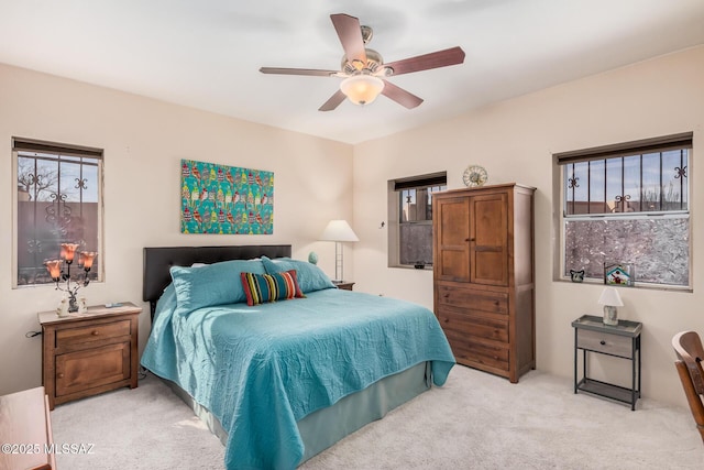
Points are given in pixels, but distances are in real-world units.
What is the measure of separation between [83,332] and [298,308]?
5.56 ft

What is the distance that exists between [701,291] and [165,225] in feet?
15.0

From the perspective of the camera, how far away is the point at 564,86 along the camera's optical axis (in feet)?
11.0

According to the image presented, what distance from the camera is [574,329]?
10.5 feet

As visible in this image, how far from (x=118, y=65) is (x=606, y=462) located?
4.30 m

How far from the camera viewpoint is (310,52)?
2719mm

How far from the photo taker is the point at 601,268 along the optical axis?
3.34 meters

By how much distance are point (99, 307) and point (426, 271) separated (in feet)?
11.1

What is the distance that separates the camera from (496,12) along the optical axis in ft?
7.37

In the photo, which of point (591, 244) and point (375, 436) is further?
point (591, 244)

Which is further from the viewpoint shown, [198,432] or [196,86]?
[196,86]

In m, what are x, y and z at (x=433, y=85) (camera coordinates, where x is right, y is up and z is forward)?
(0.74, 1.35, 3.34)

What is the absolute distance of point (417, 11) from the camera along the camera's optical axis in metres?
2.23

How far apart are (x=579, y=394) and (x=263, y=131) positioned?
13.5 feet

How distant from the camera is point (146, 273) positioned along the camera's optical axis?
351cm

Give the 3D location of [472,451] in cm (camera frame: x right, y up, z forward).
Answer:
(73, -131, 223)

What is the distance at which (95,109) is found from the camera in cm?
331

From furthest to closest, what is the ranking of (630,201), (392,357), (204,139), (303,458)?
(204,139) > (630,201) > (392,357) > (303,458)

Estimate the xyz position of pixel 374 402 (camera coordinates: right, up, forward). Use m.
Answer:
(0.16, -1.18, 2.60)

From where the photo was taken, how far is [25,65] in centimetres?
294

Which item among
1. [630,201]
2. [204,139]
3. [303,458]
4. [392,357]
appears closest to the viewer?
[303,458]

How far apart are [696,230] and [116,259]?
4.77m

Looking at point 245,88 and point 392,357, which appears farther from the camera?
point 245,88
